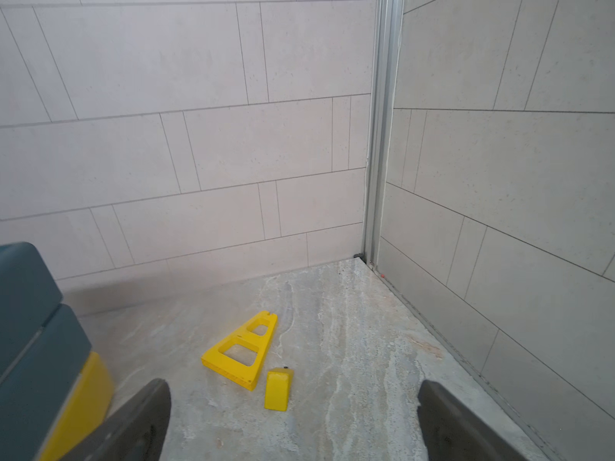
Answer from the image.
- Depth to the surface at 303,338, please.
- That's 42 cm.
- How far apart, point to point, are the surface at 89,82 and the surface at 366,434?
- About 57 cm.
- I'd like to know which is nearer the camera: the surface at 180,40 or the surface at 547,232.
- The surface at 547,232, by the look of it.
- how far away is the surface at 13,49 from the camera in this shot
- Roughly 32 cm.
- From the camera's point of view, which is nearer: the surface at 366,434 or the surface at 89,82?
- the surface at 366,434
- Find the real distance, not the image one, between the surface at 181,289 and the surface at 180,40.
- Straight line: 41 cm.
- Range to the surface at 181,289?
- Maybe 52 cm.
